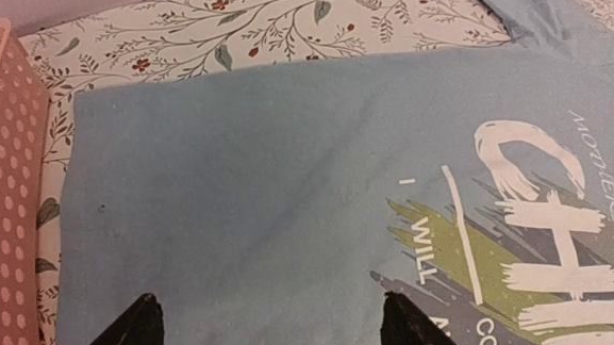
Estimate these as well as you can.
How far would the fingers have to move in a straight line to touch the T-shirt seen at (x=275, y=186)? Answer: Around 0.136 m.
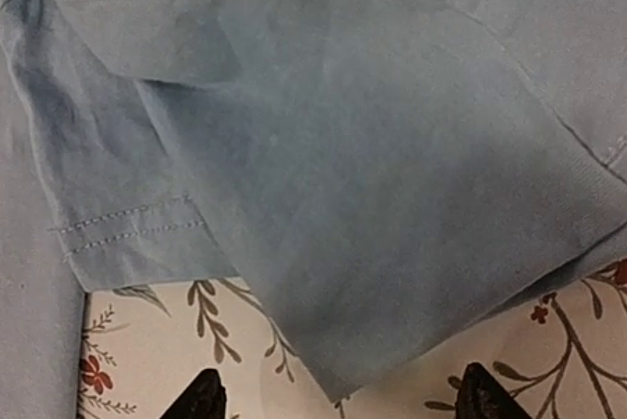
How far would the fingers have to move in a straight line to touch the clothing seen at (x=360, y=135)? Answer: Around 0.056 m.
